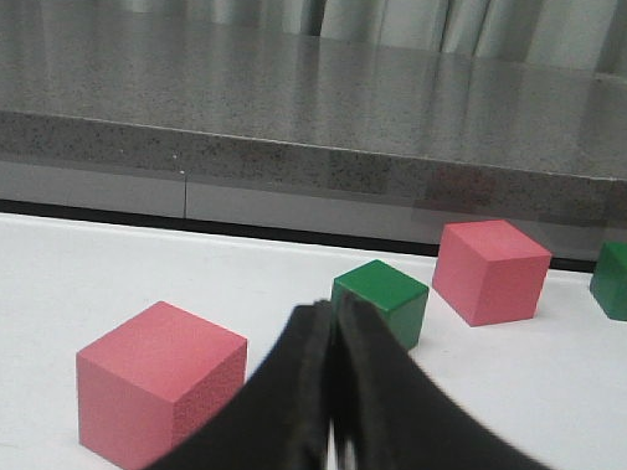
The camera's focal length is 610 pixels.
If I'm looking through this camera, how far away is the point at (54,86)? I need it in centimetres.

approximately 58.8 cm

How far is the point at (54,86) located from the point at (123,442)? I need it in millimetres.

approximately 397 mm

